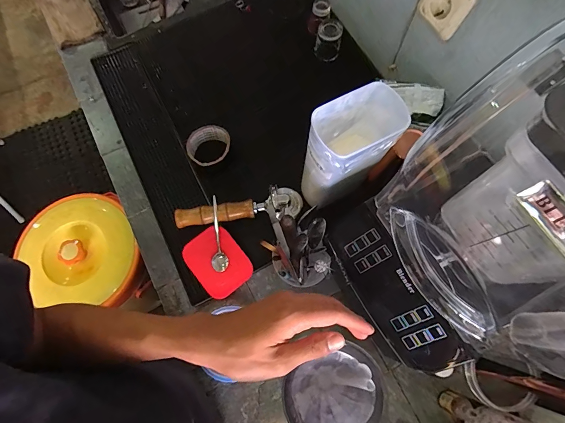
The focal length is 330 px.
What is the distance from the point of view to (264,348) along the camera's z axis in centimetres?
29.7

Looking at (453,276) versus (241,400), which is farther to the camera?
(241,400)

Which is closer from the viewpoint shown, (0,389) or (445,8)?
(0,389)

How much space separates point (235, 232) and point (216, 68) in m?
0.51

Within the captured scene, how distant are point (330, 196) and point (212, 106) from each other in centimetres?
56.0

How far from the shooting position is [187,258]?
22.26 inches

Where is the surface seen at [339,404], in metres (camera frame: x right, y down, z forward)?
(0.069, 0.237, 0.409)

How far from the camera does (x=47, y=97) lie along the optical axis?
5.702 ft

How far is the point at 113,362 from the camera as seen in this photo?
41.6 cm

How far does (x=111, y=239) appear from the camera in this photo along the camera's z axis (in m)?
0.75

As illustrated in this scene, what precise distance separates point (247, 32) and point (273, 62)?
0.459ft

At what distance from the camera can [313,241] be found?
486mm

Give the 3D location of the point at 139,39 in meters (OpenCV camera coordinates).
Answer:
(-0.333, -0.400, 0.763)

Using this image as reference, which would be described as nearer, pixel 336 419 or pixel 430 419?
pixel 336 419

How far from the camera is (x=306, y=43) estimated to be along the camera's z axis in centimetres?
94.9

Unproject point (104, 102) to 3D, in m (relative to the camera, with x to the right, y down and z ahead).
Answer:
(-0.384, -0.235, 0.704)

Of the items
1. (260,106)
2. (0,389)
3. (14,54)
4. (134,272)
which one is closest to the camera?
(0,389)

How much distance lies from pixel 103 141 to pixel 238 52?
1.462ft

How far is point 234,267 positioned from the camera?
22.74 inches

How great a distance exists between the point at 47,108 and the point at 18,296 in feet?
5.91

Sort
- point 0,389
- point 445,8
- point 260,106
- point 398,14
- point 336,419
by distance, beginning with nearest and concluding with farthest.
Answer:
point 0,389, point 336,419, point 445,8, point 398,14, point 260,106

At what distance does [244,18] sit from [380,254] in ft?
2.25

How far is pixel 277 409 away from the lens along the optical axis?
538 millimetres
